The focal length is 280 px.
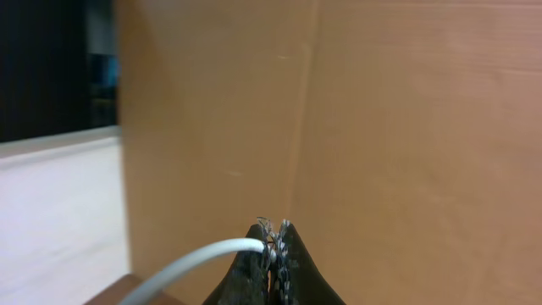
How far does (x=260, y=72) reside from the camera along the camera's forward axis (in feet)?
1.46

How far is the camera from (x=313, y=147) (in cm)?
43.8

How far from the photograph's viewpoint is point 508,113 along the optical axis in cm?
32.9

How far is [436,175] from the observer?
0.37 meters

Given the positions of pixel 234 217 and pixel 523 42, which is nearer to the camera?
pixel 523 42

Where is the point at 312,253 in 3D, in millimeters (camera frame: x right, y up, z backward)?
(76, -180, -481)

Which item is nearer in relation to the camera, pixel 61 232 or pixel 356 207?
pixel 356 207

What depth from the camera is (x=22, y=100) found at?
623 millimetres

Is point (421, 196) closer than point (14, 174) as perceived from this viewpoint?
Yes

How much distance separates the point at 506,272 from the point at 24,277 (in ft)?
2.55

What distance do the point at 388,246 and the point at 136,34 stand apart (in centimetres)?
58.7

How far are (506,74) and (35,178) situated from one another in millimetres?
720

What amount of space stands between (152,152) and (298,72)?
359 millimetres

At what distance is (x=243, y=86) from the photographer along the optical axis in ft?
1.52

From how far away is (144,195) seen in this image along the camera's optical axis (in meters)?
0.63

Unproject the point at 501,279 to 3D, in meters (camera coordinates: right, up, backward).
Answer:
(0.316, -0.173, -0.369)

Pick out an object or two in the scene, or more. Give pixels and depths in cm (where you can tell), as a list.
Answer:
- brown panel (406,127): 37.7 cm
- white cable (199,259)

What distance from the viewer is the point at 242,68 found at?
455 millimetres
